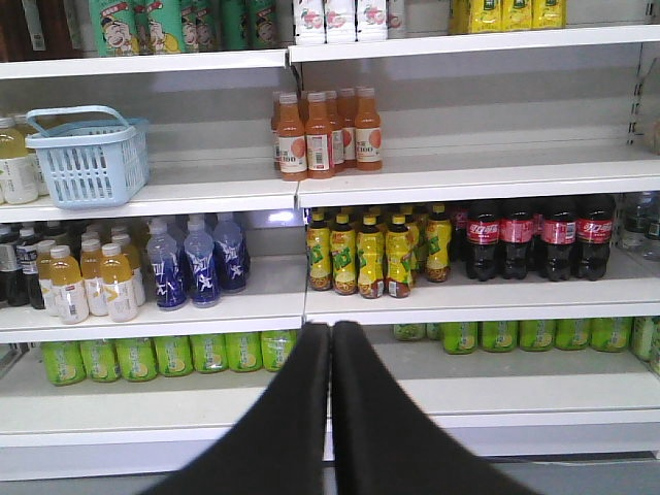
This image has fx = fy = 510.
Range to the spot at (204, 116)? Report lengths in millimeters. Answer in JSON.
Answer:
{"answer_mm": 1387}
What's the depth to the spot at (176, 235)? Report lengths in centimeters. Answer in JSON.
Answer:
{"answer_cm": 125.4}
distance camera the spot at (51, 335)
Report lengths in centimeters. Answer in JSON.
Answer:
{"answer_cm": 120.8}
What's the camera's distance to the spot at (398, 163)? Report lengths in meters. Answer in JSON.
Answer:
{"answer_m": 1.309}
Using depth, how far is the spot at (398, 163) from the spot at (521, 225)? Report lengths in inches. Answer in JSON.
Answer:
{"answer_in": 13.3}
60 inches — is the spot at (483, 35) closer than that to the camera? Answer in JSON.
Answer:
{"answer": true}
